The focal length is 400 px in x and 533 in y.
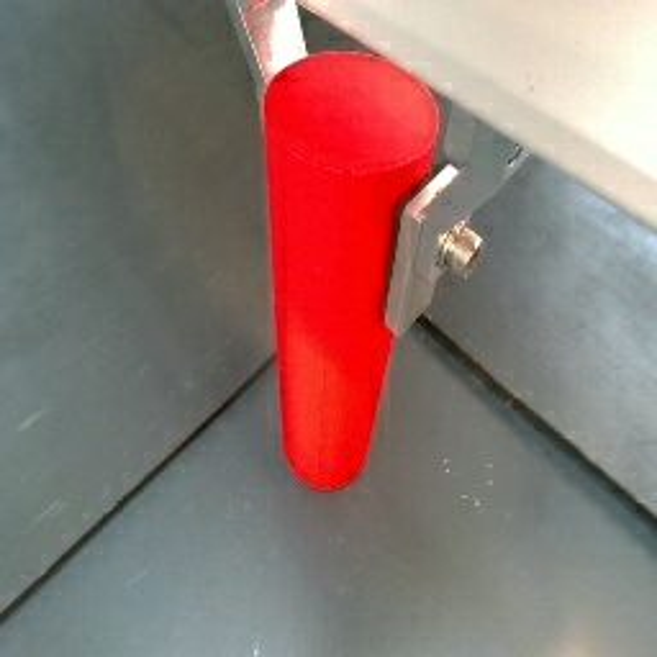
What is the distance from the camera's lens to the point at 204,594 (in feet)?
0.64

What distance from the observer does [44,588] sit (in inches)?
7.70

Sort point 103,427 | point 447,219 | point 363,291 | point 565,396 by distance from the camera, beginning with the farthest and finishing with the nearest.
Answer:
1. point 565,396
2. point 103,427
3. point 363,291
4. point 447,219

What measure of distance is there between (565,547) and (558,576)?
1.3 centimetres

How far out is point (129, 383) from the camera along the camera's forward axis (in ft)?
0.69

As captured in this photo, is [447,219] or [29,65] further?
[29,65]

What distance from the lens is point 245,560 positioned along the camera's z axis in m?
0.20

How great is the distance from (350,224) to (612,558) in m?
0.20

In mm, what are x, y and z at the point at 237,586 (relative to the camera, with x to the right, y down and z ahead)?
(-41, 95, 198)

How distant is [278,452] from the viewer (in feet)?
0.76

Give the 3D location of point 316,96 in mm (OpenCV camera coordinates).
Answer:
(-1, -52, 119)

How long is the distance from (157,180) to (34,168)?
5.5cm

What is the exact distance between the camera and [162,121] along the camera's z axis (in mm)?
218

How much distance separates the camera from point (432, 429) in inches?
9.48

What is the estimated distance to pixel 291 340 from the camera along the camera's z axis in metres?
0.16

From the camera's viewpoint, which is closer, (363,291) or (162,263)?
(363,291)

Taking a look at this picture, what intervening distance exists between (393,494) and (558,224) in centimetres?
15.1

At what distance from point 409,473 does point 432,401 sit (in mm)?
41

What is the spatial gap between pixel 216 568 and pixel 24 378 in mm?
114

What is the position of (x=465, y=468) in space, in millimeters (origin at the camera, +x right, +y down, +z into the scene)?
(83, 59, 229)

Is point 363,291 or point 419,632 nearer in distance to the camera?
point 363,291

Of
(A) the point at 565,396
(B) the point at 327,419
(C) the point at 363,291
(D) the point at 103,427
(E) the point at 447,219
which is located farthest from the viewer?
(A) the point at 565,396

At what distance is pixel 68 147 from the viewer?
0.20 metres
